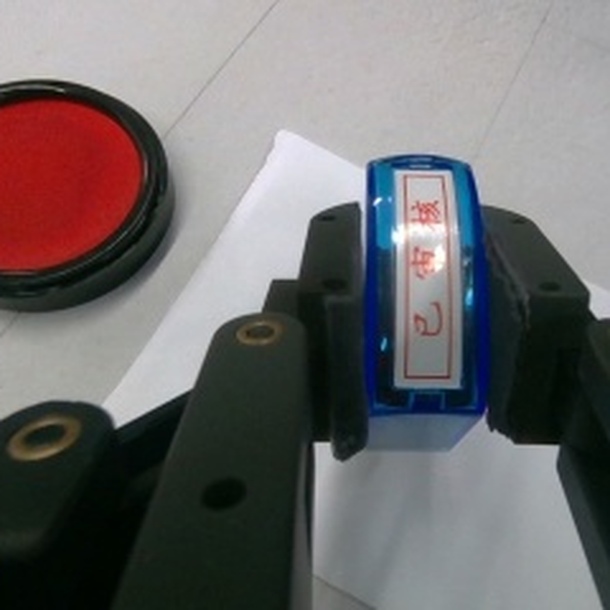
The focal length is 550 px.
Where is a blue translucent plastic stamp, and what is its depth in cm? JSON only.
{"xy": [425, 288], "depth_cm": 10.0}
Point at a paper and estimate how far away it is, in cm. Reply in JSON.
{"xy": [448, 535], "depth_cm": 14.0}
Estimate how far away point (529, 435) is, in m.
0.094
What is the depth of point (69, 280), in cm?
14.2
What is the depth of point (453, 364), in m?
0.099
